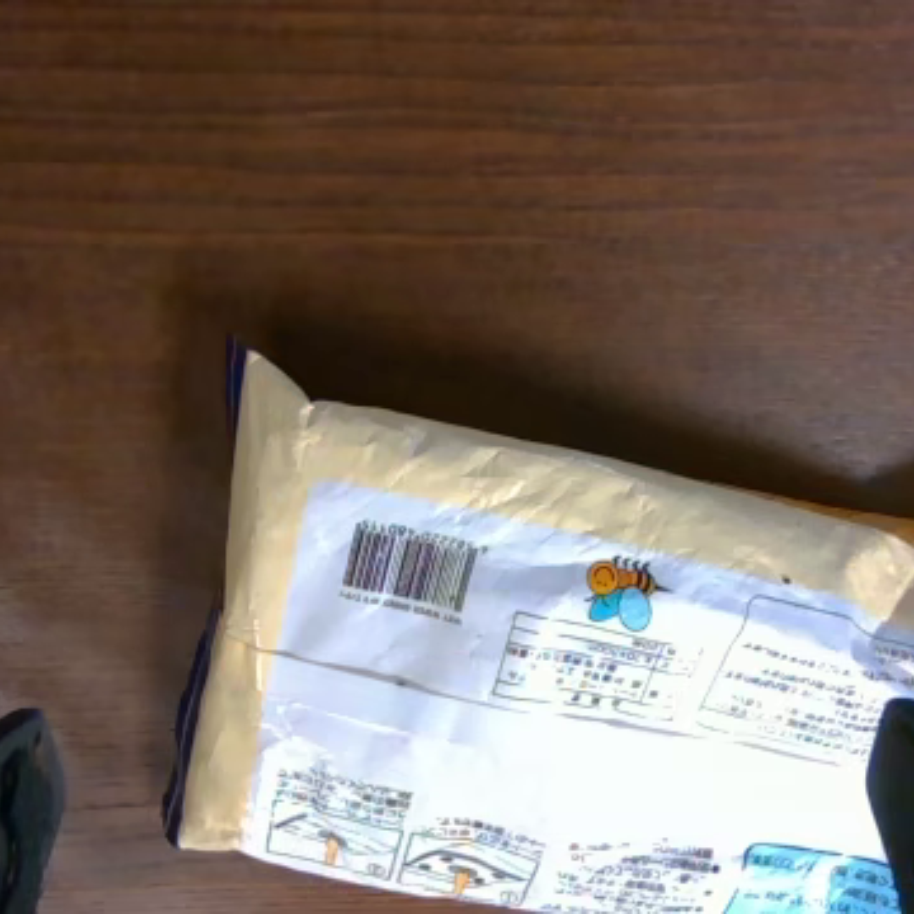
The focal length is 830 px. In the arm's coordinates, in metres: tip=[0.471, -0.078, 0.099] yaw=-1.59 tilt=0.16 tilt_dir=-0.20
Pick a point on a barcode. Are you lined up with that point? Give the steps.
Barcode: pixel (404, 562)
Going straight down, the gripper lands at: (458, 523)
Error right in the image ≈ -0.011 m
Error up in the image ≈ -0.008 m
Image right, in the arm's axes = (cos(yaw), sin(yaw)) = (cos(-1.59), sin(-1.59)) = (-0.019, -1.000)
Image up, in the arm's axes = (-sin(yaw), cos(yaw)) = (1.000, -0.019)
Move = error right × image right + error up × image up = -0.011 × (-0.019, -1.000) + (-0.008) × (1.000, -0.019) = (-0.008, 0.011) m
Goal = tip + move = (0.471, -0.078) + (-0.008, 0.011) = (0.463, -0.067) m
Length of the move = √((-0.008)² + 0.011²) = 0.014 m
Lined up (within 0.02 m)? 0.014 < 0.02, so yes
